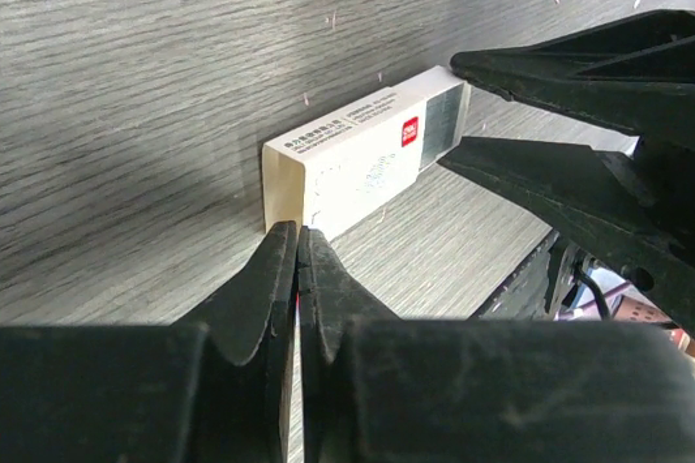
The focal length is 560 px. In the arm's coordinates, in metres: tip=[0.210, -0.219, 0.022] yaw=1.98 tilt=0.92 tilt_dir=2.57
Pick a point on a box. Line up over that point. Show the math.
Box: pixel (357, 155)
Where the gripper would land: (259, 217)
Error right in the image ≈ 0.021 m
Error up in the image ≈ 0.017 m
Image right, in the arm's axes = (cos(yaw), sin(yaw)) = (cos(1.98), sin(1.98)) = (-0.398, 0.917)
Image up, in the arm's axes = (-sin(yaw), cos(yaw)) = (-0.917, -0.398)
Move = error right * image right + error up * image up = 0.021 * (-0.398, 0.917) + 0.017 * (-0.917, -0.398) = (-0.024, 0.012) m
New position = tip + move = (0.210, -0.219) + (-0.024, 0.012) = (0.186, -0.207) m
Distance to move = sqrt((-0.024)^2 + 0.012^2) = 0.027 m
Lined up already (within 0.02 m)? 0.027 >= 0.02, so no
